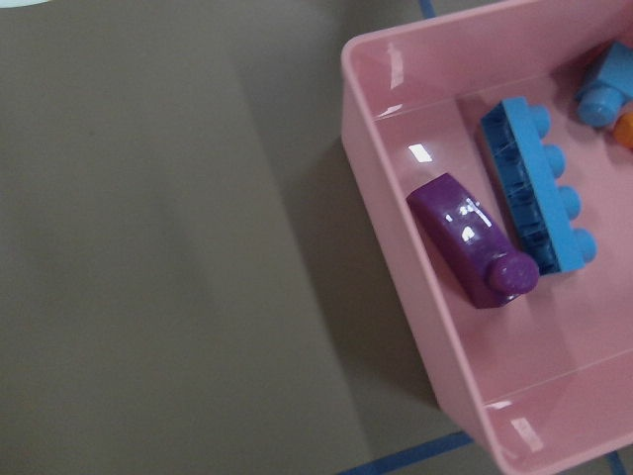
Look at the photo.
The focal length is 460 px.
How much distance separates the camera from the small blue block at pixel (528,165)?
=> Approximately 12.5 inches.
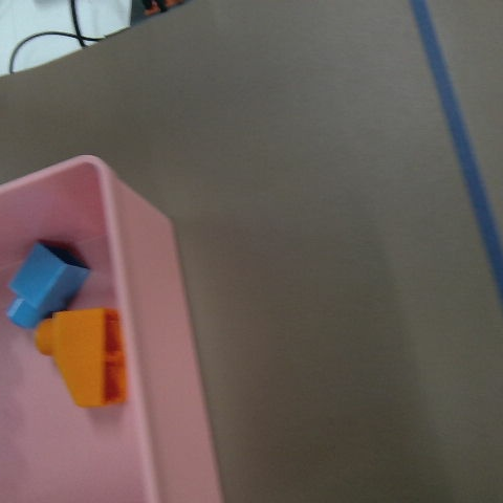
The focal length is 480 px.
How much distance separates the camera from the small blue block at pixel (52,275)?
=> Approximately 13.1 inches.
